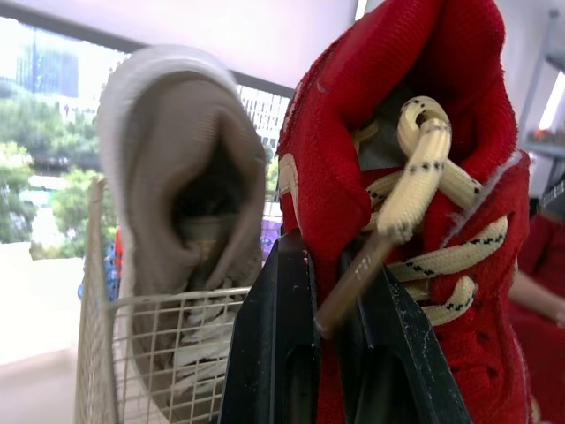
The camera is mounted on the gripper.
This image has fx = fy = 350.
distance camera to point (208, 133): 6.3 in.
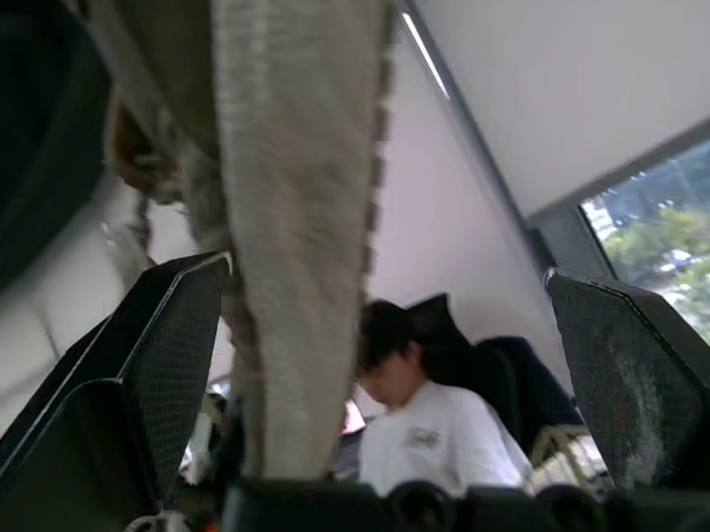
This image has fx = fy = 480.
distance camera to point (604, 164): 34.0 in.
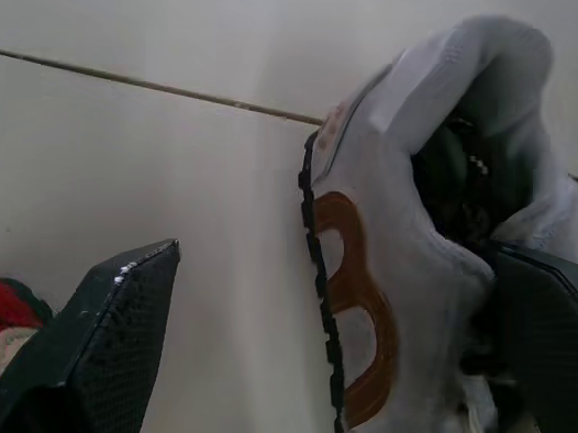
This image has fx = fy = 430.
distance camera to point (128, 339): 2.8 in.
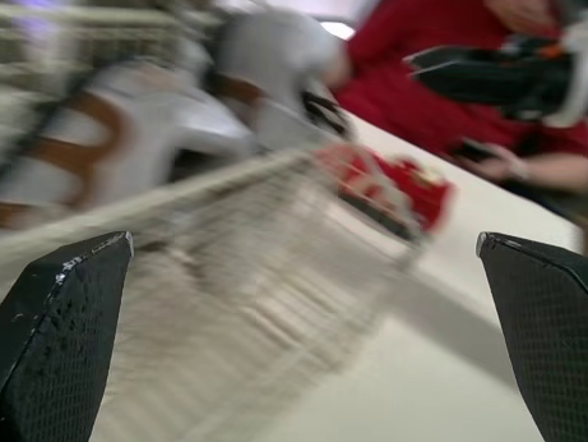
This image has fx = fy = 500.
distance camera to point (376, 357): 13.5 in.
